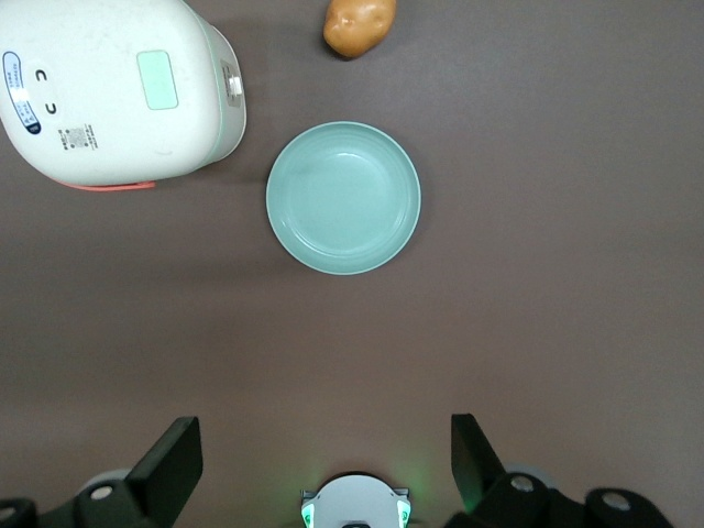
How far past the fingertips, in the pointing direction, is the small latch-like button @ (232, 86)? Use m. 0.304 m
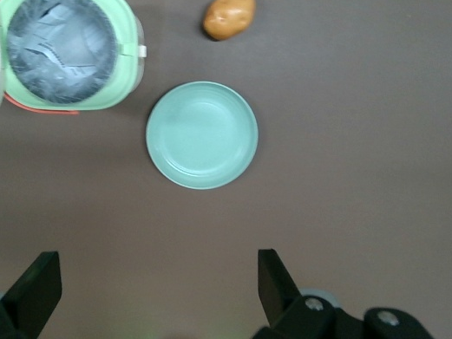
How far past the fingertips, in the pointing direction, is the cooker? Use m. 0.287 m
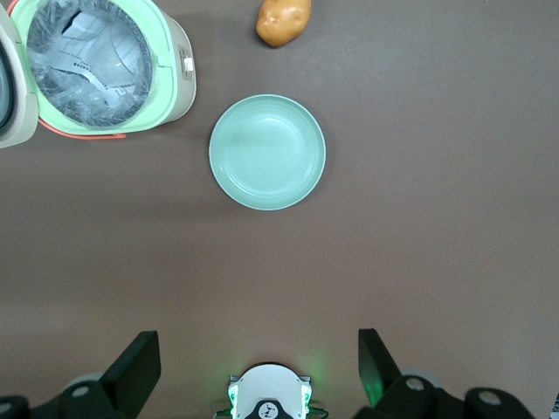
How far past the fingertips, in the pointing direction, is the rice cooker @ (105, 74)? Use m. 0.257 m
